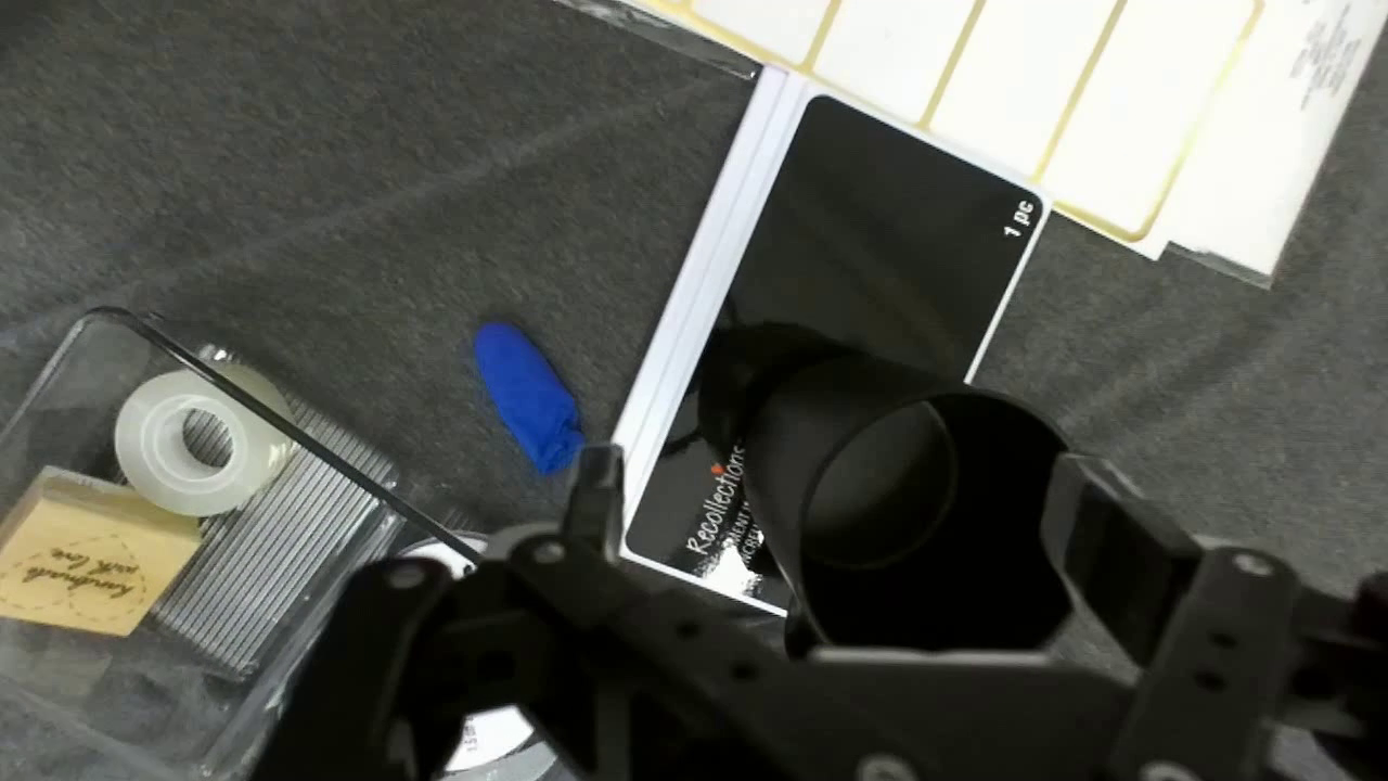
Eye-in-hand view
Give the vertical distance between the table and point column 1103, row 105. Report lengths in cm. 0.0
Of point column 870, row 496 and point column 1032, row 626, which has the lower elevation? point column 870, row 496
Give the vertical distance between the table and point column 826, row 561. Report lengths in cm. 3.2
